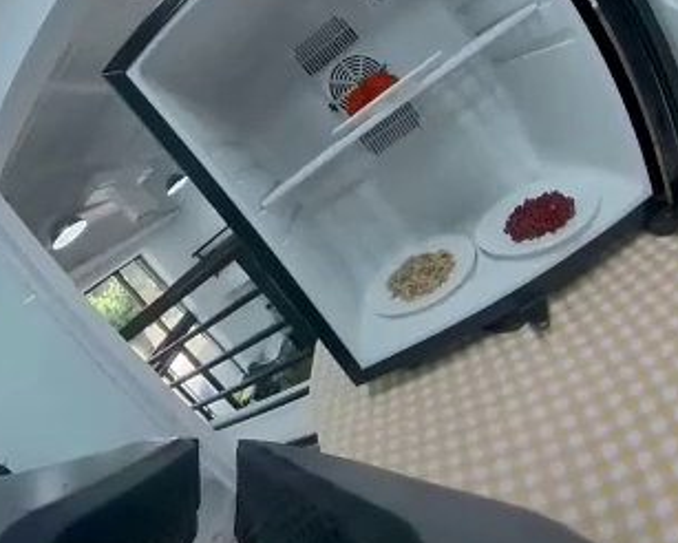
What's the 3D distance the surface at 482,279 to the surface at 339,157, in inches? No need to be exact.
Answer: I'd say 10 inches.
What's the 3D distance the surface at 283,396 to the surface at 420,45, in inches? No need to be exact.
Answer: I'd say 64 inches.
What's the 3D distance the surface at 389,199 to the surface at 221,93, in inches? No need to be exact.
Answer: I'd say 12 inches.
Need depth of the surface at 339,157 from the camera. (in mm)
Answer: Roughly 510 millimetres from the viewpoint.
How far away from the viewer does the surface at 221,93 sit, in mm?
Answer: It's roughly 427 millimetres from the lens.
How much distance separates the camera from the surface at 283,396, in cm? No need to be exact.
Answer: Roughly 170 centimetres from the viewpoint.
